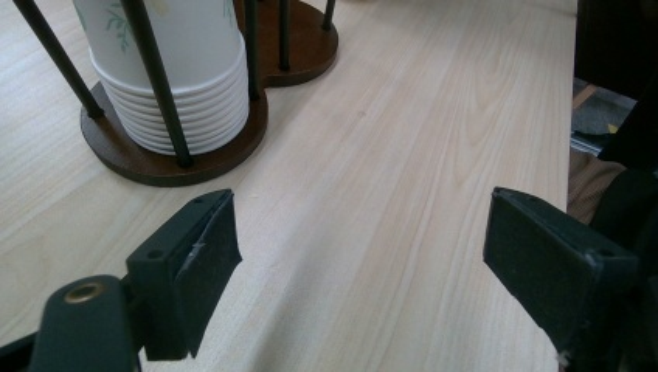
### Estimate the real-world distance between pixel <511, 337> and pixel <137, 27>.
Around 21.0 cm, point to point.

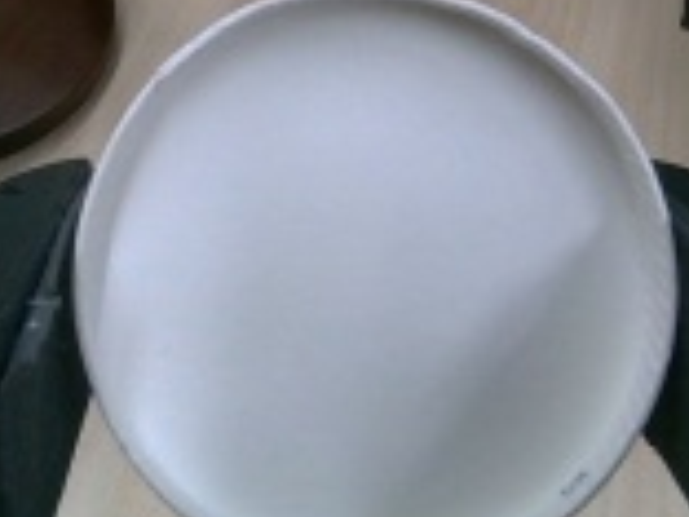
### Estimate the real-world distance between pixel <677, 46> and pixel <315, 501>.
Around 28.7 cm, point to point.

